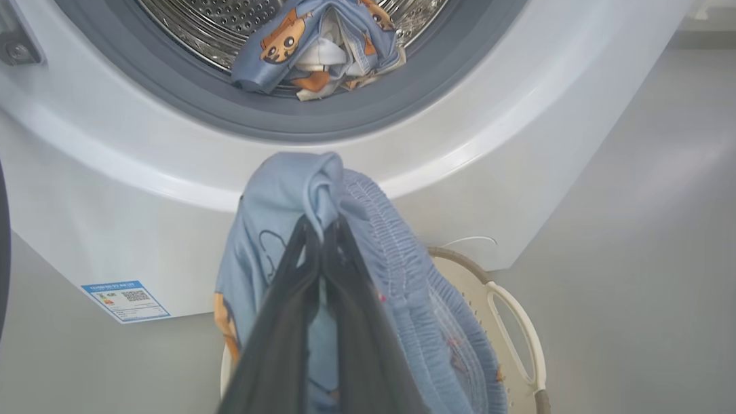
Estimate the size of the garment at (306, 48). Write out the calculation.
Physical size ≈ 14.7 cm
Edge pixels: (238, 86), (382, 8)
Size in pixels = sqrt((382 - 238)^2 + (86 - 8)^2) = 164 px
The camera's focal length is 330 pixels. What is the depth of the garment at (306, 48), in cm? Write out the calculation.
Distance from the camera = focal length * physical size / size in pixels = 330 * 14.7 / 164 = 29.6 cm
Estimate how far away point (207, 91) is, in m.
0.262
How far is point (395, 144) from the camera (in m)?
0.325
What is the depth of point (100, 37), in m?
0.219
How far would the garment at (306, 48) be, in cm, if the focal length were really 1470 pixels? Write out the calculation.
Distance from the camera = focal length * physical size / size in pixels = 1470 * 14.7 / 164 = 131.8 cm
